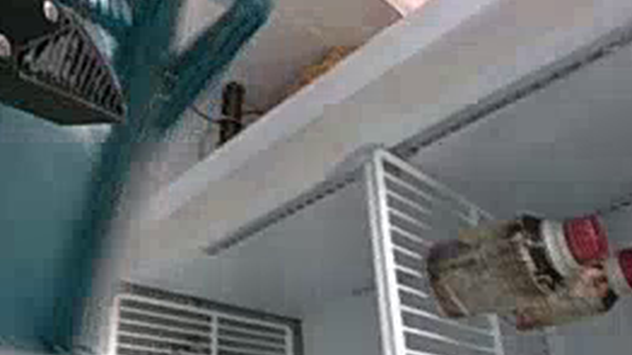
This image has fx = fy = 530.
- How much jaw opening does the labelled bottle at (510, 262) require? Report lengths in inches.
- 2.3 in
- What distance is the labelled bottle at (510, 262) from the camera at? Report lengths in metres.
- 0.383 m
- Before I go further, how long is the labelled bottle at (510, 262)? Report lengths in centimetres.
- 12.8 cm
